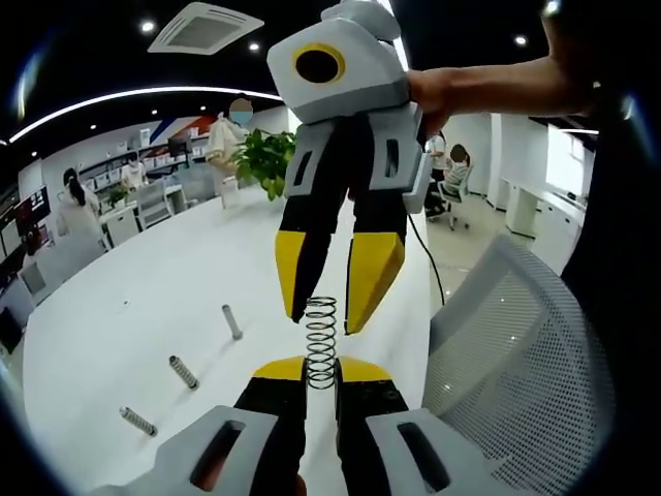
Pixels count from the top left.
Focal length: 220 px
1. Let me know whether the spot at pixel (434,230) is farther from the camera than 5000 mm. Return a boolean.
false
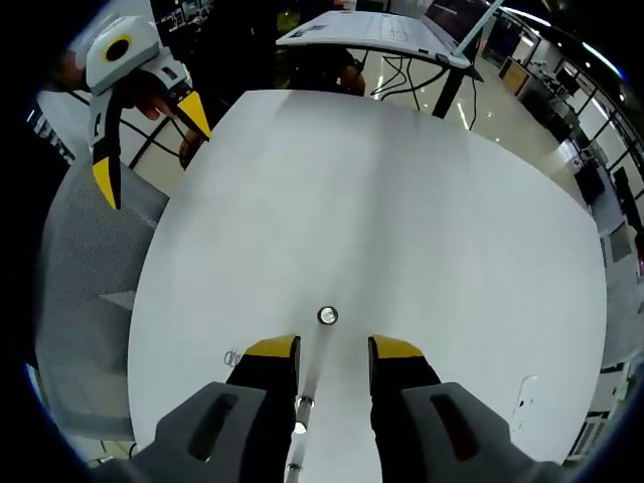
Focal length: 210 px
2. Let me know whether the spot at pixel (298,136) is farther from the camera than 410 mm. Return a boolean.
false
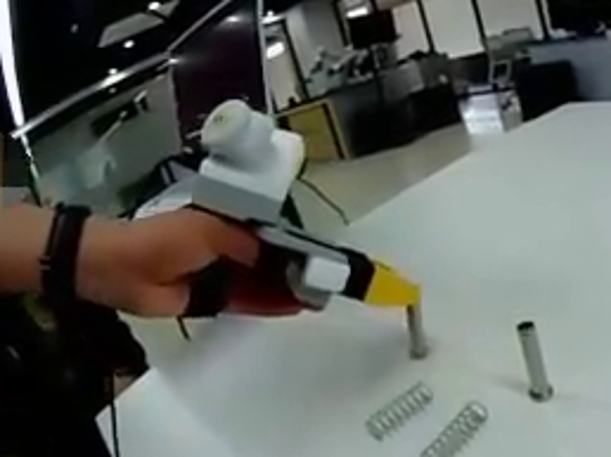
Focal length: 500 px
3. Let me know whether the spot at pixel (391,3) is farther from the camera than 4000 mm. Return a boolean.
true
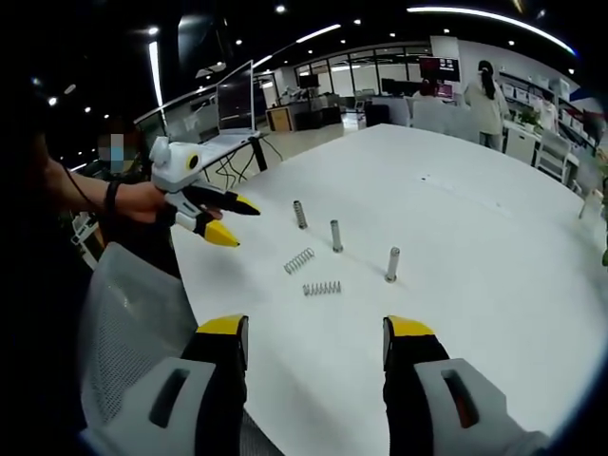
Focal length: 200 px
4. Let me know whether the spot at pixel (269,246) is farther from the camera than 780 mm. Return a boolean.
false
